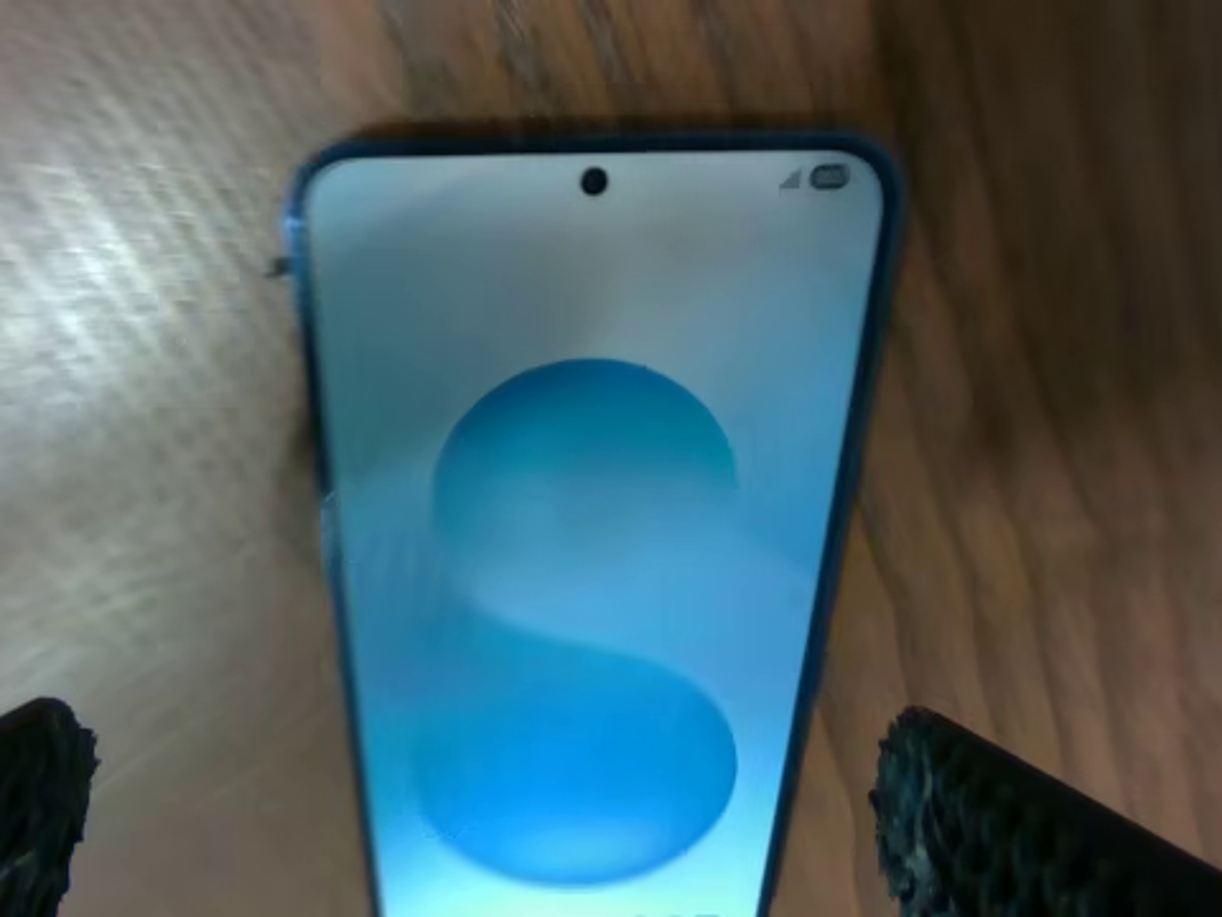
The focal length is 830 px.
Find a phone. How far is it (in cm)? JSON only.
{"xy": [594, 304], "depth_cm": 10.9}
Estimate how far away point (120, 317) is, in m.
0.11
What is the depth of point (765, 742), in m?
0.14
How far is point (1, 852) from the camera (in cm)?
8.1
